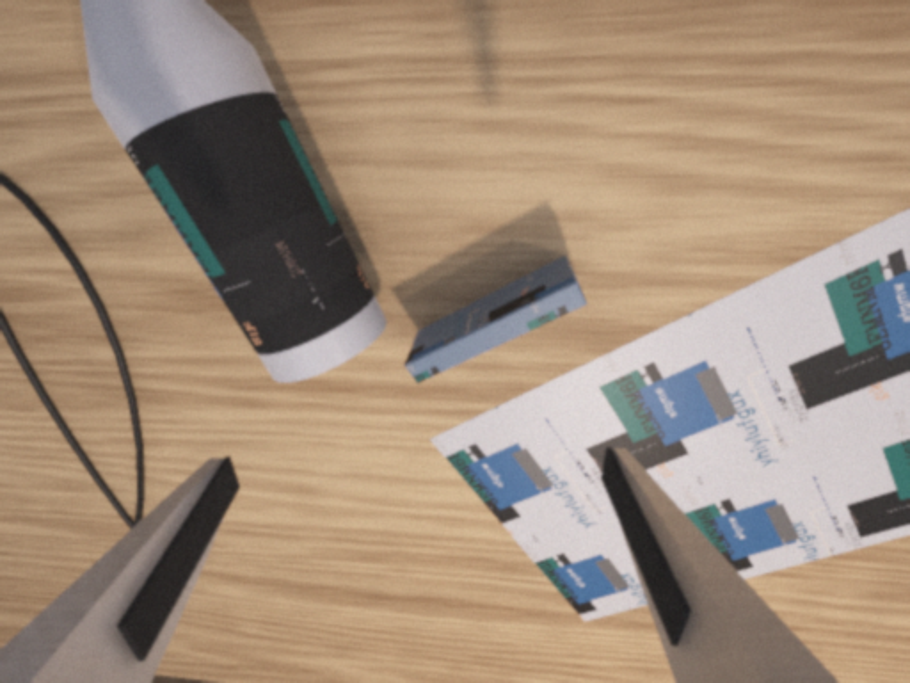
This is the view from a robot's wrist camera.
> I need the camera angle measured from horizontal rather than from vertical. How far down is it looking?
Approx. 62°
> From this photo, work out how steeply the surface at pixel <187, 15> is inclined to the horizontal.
Approx. 64°
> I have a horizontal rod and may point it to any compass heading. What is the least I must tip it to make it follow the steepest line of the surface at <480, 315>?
Approx. 90°
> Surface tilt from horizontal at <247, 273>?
Approx. 4°
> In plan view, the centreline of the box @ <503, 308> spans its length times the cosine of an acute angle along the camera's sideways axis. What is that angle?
Approx. 31°
